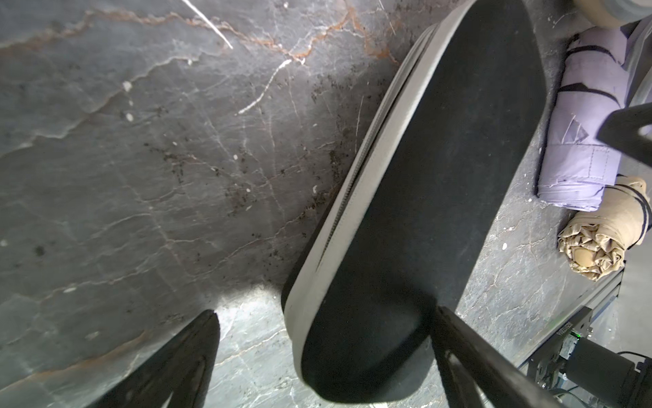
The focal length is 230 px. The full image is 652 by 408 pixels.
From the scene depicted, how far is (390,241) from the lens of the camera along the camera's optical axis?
0.266 ft

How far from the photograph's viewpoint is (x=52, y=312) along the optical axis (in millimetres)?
81

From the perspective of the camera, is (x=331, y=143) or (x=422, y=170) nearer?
(x=422, y=170)

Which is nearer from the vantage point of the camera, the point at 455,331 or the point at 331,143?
the point at 455,331

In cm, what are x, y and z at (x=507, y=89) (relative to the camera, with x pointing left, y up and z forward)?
(-7.6, 4.5, 9.4)

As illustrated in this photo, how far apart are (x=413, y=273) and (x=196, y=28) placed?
12.0 cm

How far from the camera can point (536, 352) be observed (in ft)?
1.084

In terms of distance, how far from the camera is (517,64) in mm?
94

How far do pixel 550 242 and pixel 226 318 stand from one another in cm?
36.6

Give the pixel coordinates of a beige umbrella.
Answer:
(601, 240)

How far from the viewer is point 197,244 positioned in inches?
3.87

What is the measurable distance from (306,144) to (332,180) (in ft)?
0.076

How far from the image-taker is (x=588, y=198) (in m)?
0.215

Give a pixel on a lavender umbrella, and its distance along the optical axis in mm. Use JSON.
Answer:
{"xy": [583, 140], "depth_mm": 206}

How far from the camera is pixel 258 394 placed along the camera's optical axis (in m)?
0.127

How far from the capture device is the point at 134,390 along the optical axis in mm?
62

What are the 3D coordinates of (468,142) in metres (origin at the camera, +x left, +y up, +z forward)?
(-0.056, 0.023, 0.089)

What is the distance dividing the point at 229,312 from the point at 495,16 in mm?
159
